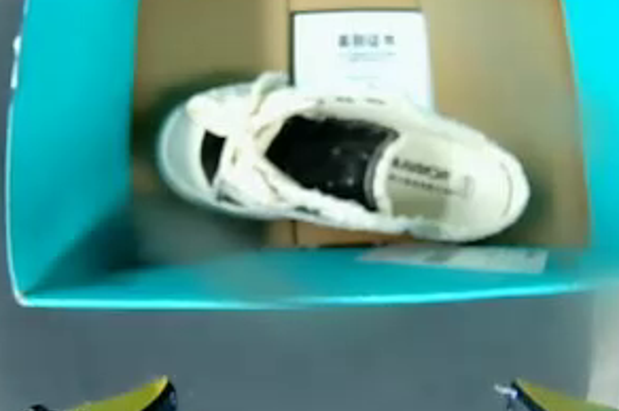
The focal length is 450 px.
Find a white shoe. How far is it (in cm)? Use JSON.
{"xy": [268, 149], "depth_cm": 28.2}
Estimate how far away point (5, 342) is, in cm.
34.7
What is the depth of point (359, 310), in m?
0.348
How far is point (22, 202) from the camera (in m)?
0.199
